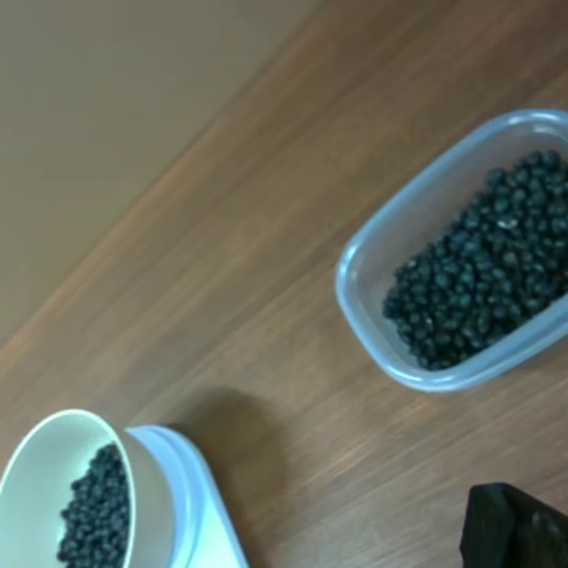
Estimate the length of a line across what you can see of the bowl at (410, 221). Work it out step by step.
True size: about 12.1 cm
Opposite edges: (433, 161), (567, 332)
Apparent size = sqrt((567 - 433)^2 + (332 - 161)^2) = 217 px
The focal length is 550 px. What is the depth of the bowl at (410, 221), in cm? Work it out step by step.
Distance from the camera = focal length * true size / apparent size = 550 * 12.1 / 217 = 30.7 cm
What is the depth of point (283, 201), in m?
0.490
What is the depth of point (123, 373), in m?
0.553
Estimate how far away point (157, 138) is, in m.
0.582
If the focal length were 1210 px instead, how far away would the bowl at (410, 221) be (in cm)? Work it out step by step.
Distance from the camera = focal length * true size / apparent size = 1210 * 12.1 / 217 = 67.5 cm
